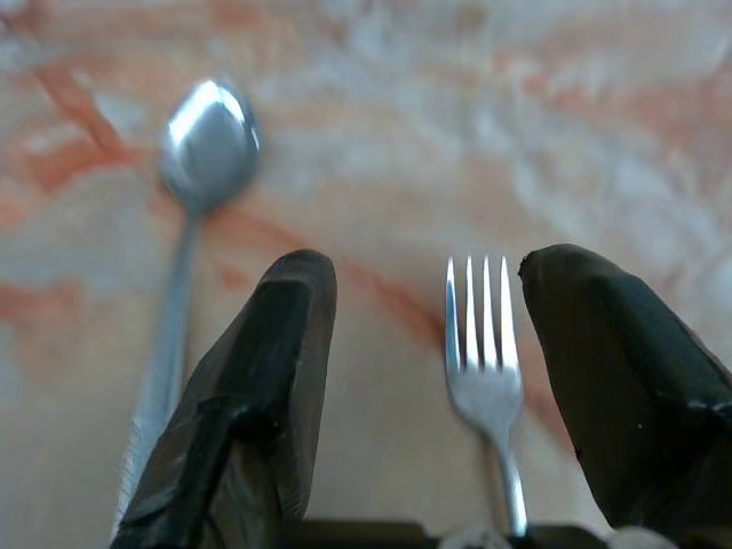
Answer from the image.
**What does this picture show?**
Two black gripper fingers reach over a mottled orange and grey surface, with a metal fork between them and a metal spoon to the left.

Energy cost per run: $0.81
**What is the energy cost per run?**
$0.81

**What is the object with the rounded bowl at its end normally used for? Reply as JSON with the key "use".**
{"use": "scooping, stirring and eating food"}

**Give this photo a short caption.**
Gripper above a fork and spoon

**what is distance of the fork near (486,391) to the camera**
around 0.130 m

